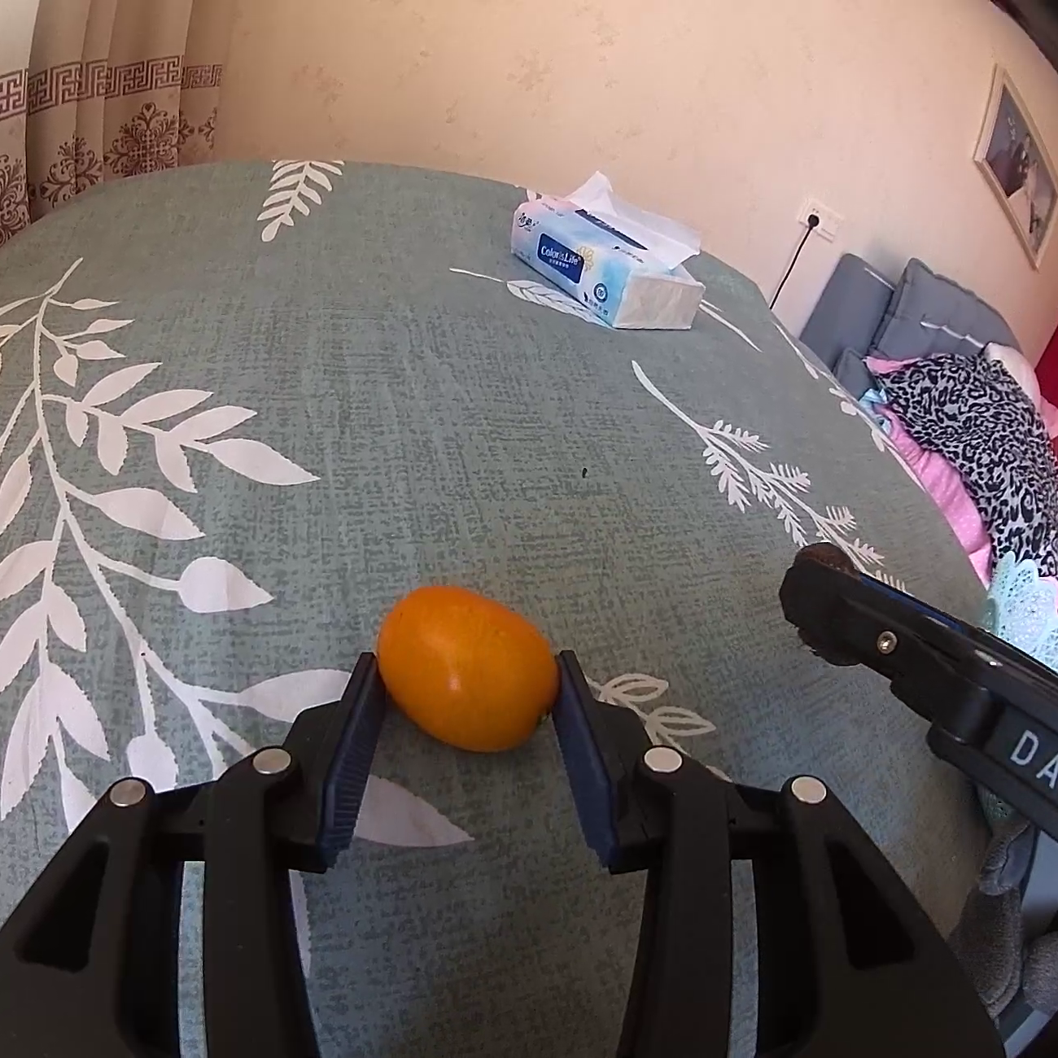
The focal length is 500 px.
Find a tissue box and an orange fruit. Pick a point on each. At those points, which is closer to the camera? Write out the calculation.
Tissue box: pixel (574, 247), depth ≈ 29.1 cm
Orange fruit: pixel (469, 670), depth ≈ 10.2 cm
Depths: 10.2 < 29.1
Closer: orange fruit
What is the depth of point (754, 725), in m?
0.145
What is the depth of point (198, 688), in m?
0.113
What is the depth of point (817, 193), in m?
0.897
